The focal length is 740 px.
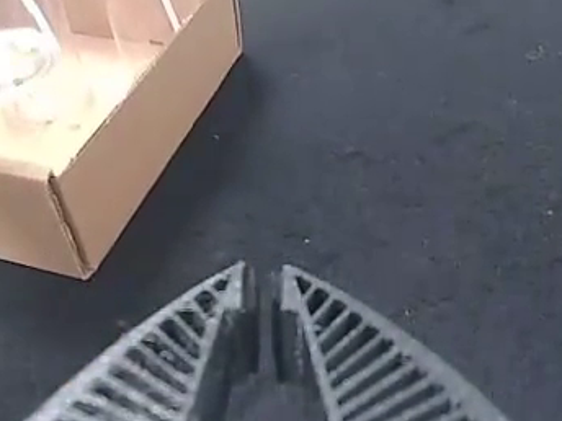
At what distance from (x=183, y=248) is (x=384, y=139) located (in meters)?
0.09

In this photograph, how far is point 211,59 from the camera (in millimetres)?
318

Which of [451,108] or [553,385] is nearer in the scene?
[553,385]

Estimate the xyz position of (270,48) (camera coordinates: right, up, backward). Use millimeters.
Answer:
(-5, 76, -343)

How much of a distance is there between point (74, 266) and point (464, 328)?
0.13m

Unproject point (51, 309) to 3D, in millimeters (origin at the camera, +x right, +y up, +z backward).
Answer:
(-78, -33, -261)

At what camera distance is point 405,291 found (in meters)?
0.25

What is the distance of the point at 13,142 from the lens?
31.6 centimetres

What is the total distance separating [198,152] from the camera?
0.30 m

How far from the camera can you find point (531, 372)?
22.7cm

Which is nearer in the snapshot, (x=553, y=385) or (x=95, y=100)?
(x=553, y=385)

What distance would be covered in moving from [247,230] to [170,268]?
0.03m

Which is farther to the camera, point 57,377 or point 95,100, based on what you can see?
point 95,100

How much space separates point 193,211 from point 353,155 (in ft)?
0.22

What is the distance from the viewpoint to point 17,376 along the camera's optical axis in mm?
247

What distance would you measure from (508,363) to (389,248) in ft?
0.18

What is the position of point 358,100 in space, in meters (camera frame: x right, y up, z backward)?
(0.033, 0.047, -0.314)

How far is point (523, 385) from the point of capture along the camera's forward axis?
0.736 ft

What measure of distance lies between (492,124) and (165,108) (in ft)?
0.43

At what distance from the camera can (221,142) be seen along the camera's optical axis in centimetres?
30.4

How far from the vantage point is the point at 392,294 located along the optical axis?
0.25m
